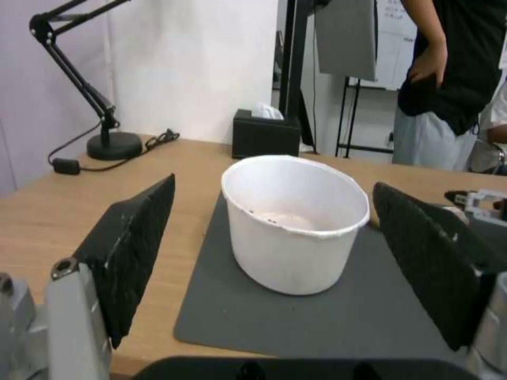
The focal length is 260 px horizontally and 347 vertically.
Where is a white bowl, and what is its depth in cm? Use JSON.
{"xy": [298, 211], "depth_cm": 50.0}
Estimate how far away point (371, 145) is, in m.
2.885
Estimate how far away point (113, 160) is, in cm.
66.5
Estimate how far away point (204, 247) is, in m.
0.425
